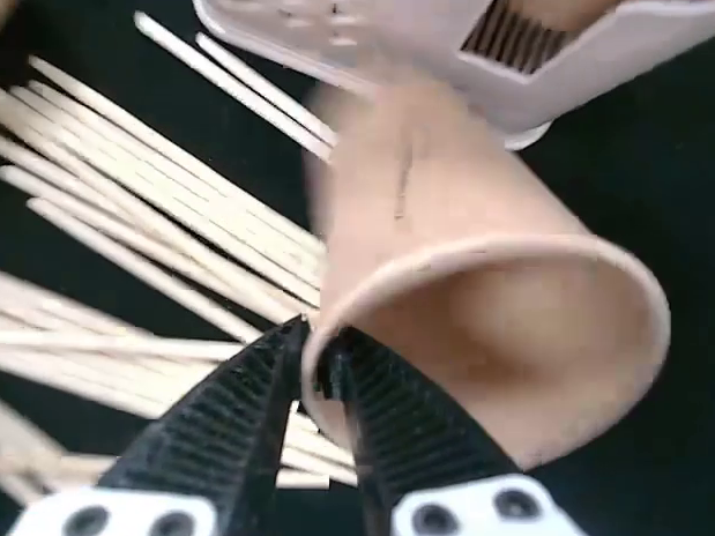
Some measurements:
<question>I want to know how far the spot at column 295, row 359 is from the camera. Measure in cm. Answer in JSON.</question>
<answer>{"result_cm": 12.3}</answer>
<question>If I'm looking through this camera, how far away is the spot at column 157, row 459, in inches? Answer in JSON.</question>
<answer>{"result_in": 3.5}</answer>
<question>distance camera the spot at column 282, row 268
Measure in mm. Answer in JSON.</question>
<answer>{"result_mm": 204}</answer>
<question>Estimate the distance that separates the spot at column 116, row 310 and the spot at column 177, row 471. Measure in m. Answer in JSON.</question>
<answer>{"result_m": 0.134}</answer>
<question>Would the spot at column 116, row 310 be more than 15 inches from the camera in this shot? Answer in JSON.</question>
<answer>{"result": false}</answer>
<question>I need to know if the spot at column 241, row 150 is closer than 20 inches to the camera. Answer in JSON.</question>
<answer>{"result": true}</answer>
